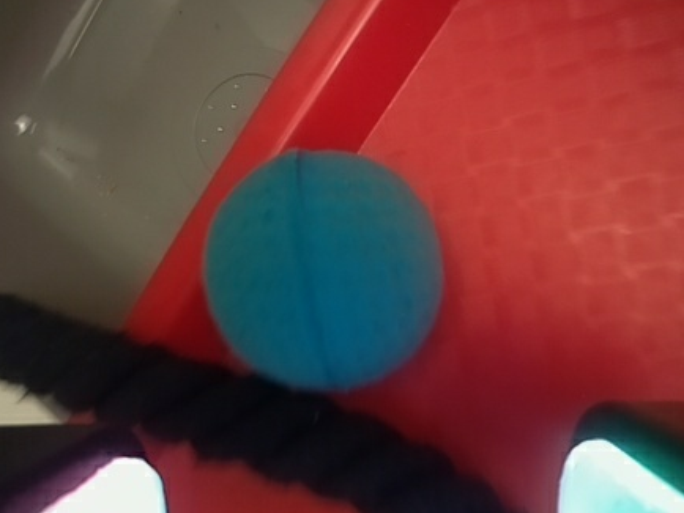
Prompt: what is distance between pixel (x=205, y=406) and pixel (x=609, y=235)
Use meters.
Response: ~0.084 m

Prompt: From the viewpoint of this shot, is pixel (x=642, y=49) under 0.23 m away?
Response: yes

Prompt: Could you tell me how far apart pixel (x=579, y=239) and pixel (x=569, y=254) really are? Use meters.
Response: ~0.003 m

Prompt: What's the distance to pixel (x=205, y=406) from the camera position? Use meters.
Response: ~0.093 m

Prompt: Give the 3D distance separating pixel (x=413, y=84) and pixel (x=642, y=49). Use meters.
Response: ~0.045 m

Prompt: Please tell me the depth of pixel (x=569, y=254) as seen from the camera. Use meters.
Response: ~0.102 m

